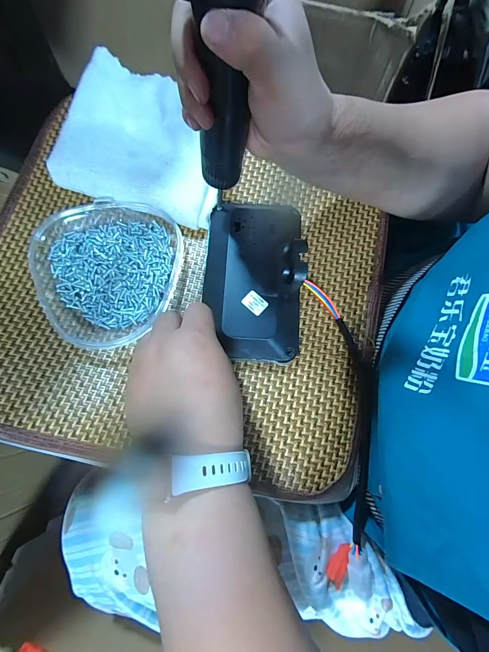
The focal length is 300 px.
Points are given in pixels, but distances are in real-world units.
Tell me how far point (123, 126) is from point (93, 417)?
0.285 metres

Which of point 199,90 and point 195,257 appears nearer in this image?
point 199,90

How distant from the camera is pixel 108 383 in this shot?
26.8cm

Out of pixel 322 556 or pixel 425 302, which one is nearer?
pixel 425 302

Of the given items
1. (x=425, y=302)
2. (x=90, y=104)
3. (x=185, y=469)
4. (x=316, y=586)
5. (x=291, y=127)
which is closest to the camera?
(x=185, y=469)

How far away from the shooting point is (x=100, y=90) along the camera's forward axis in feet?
0.989

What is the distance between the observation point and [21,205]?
30.5 centimetres

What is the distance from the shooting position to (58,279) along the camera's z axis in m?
0.292

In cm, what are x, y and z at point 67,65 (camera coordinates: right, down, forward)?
(-31.5, -46.4, 53.5)

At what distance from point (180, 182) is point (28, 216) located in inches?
6.23

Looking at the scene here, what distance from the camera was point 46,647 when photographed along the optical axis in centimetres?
30.6

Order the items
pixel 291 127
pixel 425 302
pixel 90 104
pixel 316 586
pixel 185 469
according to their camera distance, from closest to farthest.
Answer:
pixel 185 469 < pixel 291 127 < pixel 425 302 < pixel 316 586 < pixel 90 104

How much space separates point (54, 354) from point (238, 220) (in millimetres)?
209

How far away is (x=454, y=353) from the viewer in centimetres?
20.0

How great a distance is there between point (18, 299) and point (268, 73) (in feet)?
0.912

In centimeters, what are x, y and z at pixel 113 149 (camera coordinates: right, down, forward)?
(-13.1, -17.5, 29.9)

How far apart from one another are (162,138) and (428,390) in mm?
330

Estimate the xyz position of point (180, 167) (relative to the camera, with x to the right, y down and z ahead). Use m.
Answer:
(-0.065, -0.161, 0.305)

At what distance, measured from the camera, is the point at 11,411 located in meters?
0.247

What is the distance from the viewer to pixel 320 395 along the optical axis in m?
0.270

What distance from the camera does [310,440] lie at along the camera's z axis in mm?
257

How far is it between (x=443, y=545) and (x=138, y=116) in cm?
41.9

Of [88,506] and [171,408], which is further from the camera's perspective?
[88,506]
